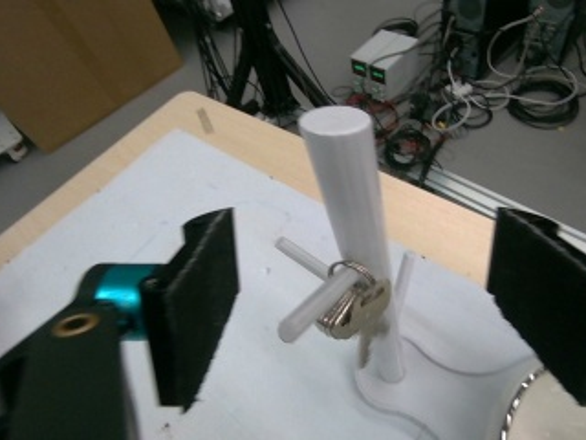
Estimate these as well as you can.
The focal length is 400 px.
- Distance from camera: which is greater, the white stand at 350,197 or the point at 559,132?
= point at 559,132
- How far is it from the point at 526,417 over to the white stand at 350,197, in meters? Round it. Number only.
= 0.18
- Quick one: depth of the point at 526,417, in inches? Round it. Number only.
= 8
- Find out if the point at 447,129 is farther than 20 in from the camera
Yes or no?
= Yes.
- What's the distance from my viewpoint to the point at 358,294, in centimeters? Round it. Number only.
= 16
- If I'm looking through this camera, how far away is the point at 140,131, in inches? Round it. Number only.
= 25
